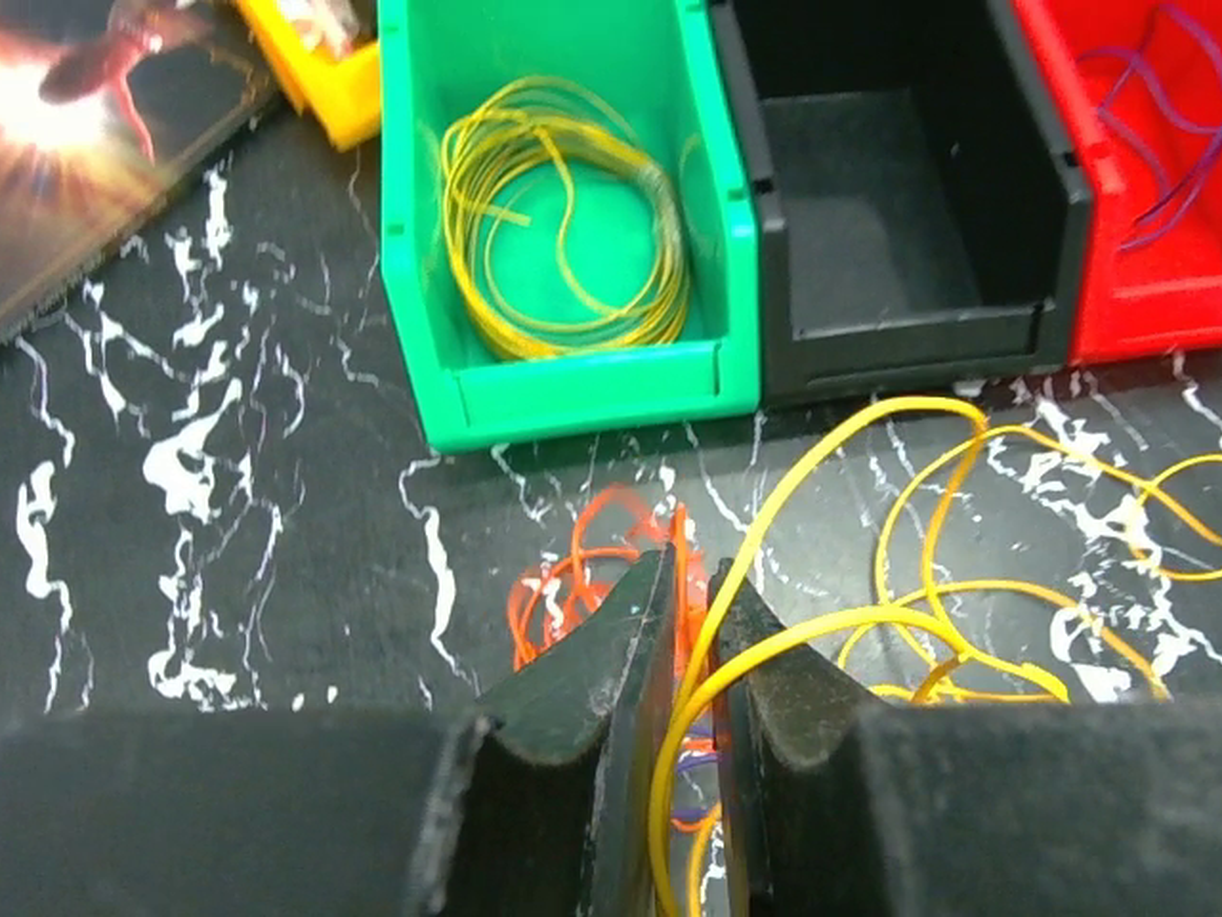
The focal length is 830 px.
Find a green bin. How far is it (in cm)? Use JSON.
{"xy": [623, 46], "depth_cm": 34.7}
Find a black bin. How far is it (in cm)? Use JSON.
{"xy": [921, 190], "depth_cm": 37.8}
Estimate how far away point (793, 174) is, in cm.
37.7
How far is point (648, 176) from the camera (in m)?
0.361
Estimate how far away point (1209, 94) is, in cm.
36.5
